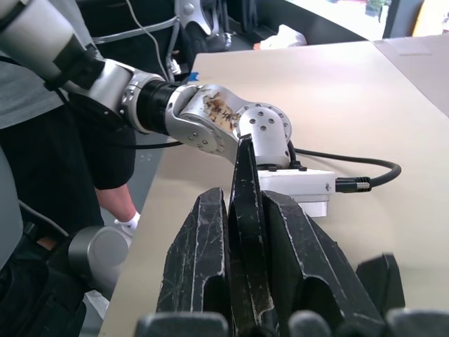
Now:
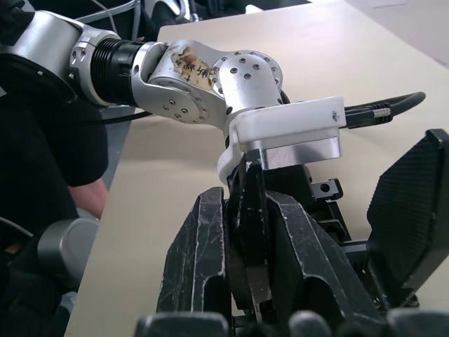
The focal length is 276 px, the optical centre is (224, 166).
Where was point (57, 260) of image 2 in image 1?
[84, 262]
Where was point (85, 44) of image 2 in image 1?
[134, 87]
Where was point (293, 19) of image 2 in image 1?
[320, 59]
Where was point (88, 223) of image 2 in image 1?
[113, 232]
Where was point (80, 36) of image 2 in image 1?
[131, 78]
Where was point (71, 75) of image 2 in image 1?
[122, 111]
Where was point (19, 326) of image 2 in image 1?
[49, 318]
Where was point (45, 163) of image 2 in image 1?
[79, 168]
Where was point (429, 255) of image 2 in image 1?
on the gripper
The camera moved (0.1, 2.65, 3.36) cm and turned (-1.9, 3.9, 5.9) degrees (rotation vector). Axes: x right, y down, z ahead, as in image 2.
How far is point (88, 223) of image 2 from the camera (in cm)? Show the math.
Same point in image 1: (113, 232)
Lens distortion: small
With the camera's turn undone = (113, 232) rotated by (1.9, -3.9, -5.9) degrees = (99, 236)
Disparity in y = 236 − 223 = 13 px
Pixels from centre = 236 − 166 = 70 px
Depth = (focal length × move down − pixels from centre × move ahead) / disparity = (276 × 2.65 − 70 × 3.36) / 13 = (731.4 − 235.2) / 13 = 496.2 / 13 = 38.2 cm
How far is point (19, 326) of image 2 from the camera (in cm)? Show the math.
Same point in image 1: (49, 318)
Lens distortion: small
With the camera's turn undone = (49, 318) rotated by (1.9, -3.9, -5.9) degrees = (42, 331)
Disparity in x = 42 − 19 = 23 px
Pixels from centre = 42 − 224 = -182 px
Depth = (focal length × move right − pixels from centre × move ahead) / disparity = (276 × 0.1 − (-182) × 3.36) / 23 = (27.6 − (-611.52)) / 23 = 639.12 / 23 = 27.8 cm
